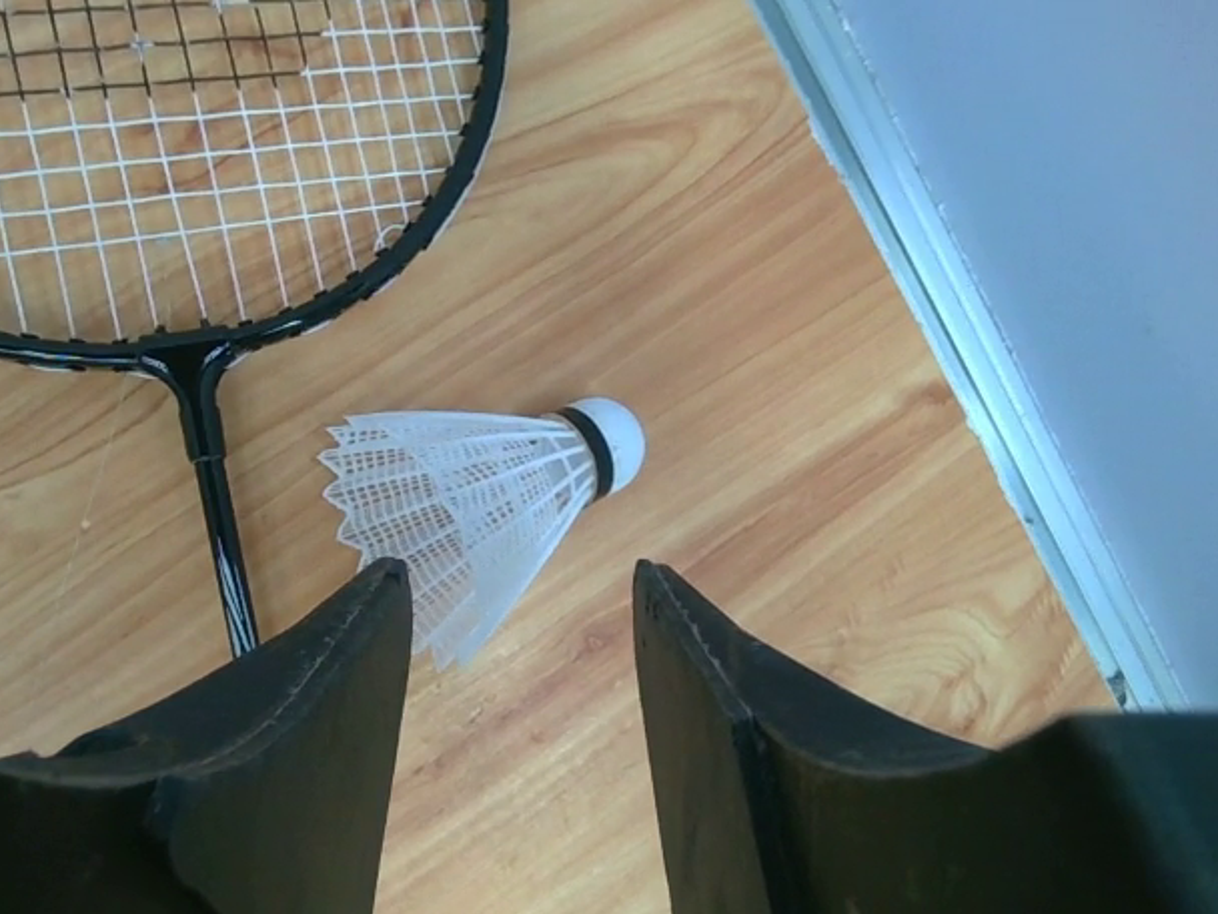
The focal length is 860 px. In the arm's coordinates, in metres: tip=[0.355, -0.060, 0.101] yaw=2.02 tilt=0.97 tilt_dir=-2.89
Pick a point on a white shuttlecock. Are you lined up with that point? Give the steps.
White shuttlecock: pixel (463, 490)
Going straight down, the gripper lands at: (429, 564)
Gap right in the picture ≈ 0.007 m
Gap up in the picture ≈ 0.019 m
Picture right, in the arm's axes = (cos(yaw), sin(yaw)) = (cos(2.02), sin(2.02)) = (-0.434, 0.901)
Picture up, in the arm's axes = (-sin(yaw), cos(yaw)) = (-0.901, -0.434)
Move = gap right × picture right + gap up × picture up = 0.007 × (-0.434, 0.901) + 0.019 × (-0.901, -0.434) = (-0.020, -0.002) m
New position = tip + move = (0.355, -0.060) + (-0.020, -0.002) = (0.335, -0.062) m
Distance to move = √((-0.020)² + (-0.002)²) = 0.02010 m
Lined up (within 0.02 m)? 0.02010 ≥ 0.02, so no
